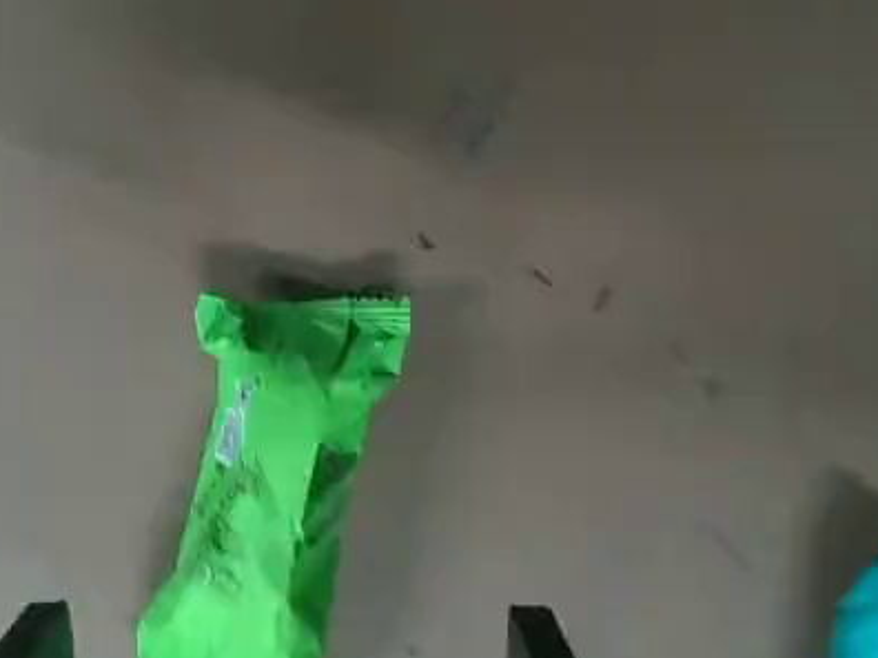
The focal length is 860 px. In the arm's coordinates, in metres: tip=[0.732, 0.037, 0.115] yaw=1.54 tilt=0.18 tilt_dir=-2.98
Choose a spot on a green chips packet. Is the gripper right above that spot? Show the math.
Green chips packet: at (233, 630)
Going straight down, the gripper lands at: (320, 545)
Offset right in the picture ≈ -0.022 m
Offset up in the picture ≈ -0.022 m
Picture right, in the arm's axes = (cos(yaw), sin(yaw)) = (cos(1.54), sin(1.54)) = (0.031, 1.000)
Picture up, in the arm's axes = (-sin(yaw), cos(yaw)) = (-1.000, 0.031)
Move = offset right · picture right + offset up · picture up = -0.022 · (0.031, 1.000) + (-0.022) · (-1.000, 0.031) = (0.021, -0.023) m
Goal = tip + move = (0.732, 0.037) + (0.021, -0.023) = (0.753, 0.014) m
Distance to move = √(0.021² + (-0.023)²) = 0.031 m
Lined up (within 0.02 m)? 0.031 ≥ 0.02, so no
